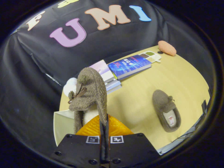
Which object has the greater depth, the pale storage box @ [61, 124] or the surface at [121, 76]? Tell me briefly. The surface at [121, 76], I'd say.
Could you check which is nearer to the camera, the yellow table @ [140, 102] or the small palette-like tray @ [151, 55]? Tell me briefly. The yellow table, by the look of it.
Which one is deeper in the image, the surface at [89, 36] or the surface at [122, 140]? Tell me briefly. The farther one is the surface at [89, 36].
